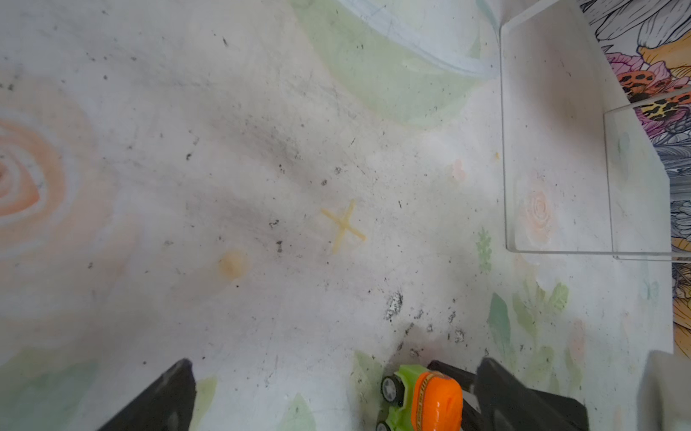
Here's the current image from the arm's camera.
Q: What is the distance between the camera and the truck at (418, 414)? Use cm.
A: 14.8 cm
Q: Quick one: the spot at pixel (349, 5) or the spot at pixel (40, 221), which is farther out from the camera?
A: the spot at pixel (349, 5)
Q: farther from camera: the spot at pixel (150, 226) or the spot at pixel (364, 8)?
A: the spot at pixel (364, 8)
